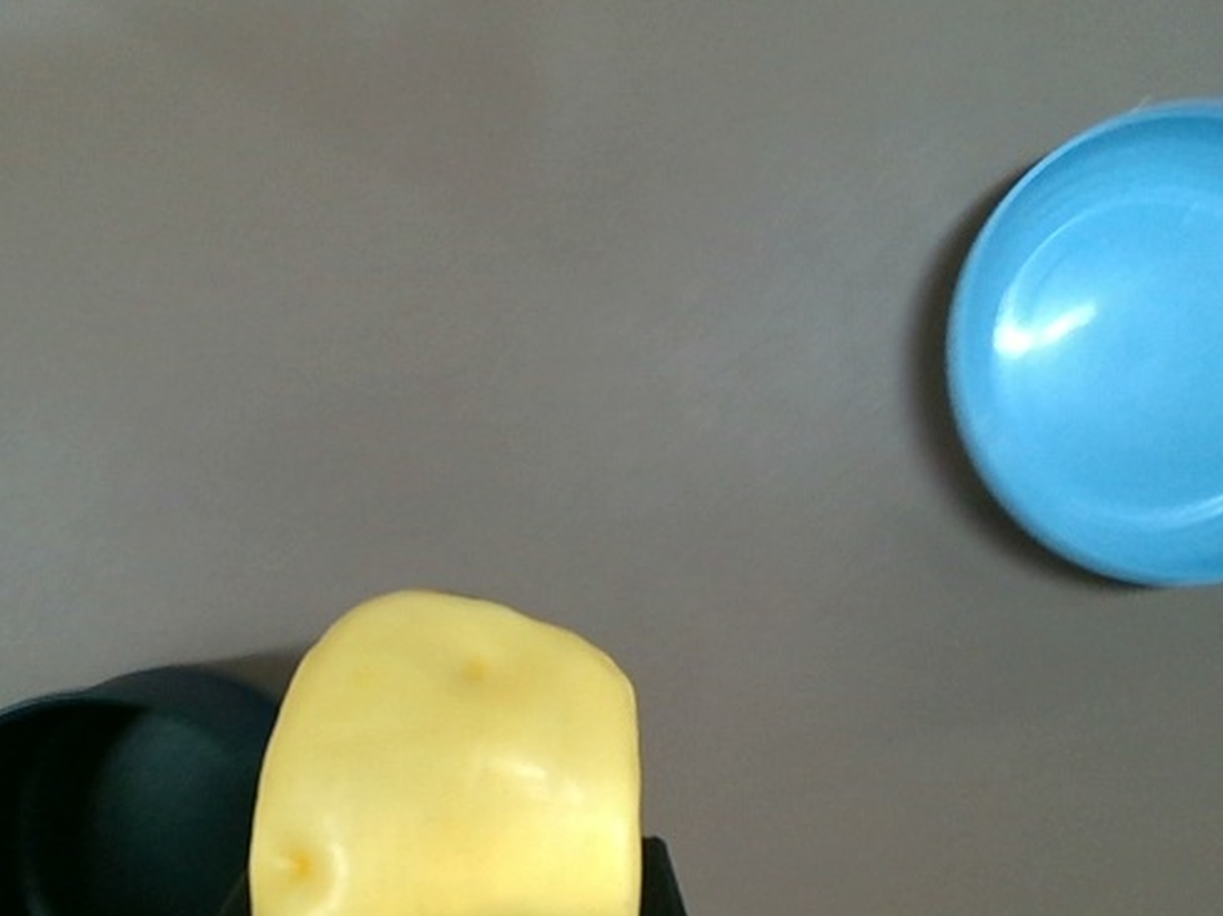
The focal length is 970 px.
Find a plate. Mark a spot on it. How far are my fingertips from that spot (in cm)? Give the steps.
Where the fingertips would meet: at (461, 882), depth ≈ 16.4 cm
Plate: at (1144, 340), depth ≈ 41.4 cm
Ahead = object depth - fingertip depth = 41.4 - 16.4 = 25.0 cm
Right of the fingertips ≈ 27.9 cm
Down from the fingertips ≈ -14.2 cm
Distance = √(ahead² + right² + down²) = √(25.0² + 27.9² + (-14.2)²) = 40.1 cm
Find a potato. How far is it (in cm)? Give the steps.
Position in the image: (448, 852)
Edges: (250, 858), (642, 858)
Span in pixels = 642 - 250 = 392 px
Actual span ≈ 5.0 cm
Distance = focal length × actual span / span in pixels = 970 × 5.0 / 392 = 12.4 cm
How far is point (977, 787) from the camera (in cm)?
42.9
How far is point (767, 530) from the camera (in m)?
0.428
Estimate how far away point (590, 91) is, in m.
0.423
